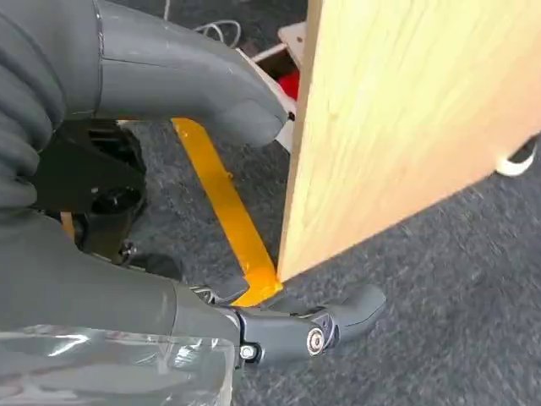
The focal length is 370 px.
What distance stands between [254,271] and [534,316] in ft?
1.909

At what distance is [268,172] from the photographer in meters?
0.851

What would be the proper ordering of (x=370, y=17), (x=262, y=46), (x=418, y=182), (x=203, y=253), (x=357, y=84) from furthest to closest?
(x=262, y=46) → (x=203, y=253) → (x=418, y=182) → (x=357, y=84) → (x=370, y=17)

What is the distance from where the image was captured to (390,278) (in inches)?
29.05

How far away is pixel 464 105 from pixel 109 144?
0.384m

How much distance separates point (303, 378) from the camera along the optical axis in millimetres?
657

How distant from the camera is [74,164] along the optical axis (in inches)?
12.11

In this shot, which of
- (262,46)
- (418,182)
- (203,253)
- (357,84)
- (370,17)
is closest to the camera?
(370,17)

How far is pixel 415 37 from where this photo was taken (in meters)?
0.262

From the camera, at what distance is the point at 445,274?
74.5cm

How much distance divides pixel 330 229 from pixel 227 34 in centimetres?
72.3

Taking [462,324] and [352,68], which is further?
[462,324]

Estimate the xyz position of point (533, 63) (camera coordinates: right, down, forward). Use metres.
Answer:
(0.304, -0.162, 0.405)

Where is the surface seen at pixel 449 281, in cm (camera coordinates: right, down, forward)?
(37.2, 16.3, 74.0)

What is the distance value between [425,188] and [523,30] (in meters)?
0.353

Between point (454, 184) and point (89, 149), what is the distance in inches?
27.27

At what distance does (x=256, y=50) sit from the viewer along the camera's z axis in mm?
1016

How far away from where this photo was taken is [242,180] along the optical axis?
83.9 centimetres

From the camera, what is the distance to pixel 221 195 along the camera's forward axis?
2.698 feet

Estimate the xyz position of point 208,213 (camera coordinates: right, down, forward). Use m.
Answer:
(-0.134, 0.023, 0.803)

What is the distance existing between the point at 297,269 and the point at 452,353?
1.114 feet

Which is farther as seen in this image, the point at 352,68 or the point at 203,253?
the point at 203,253
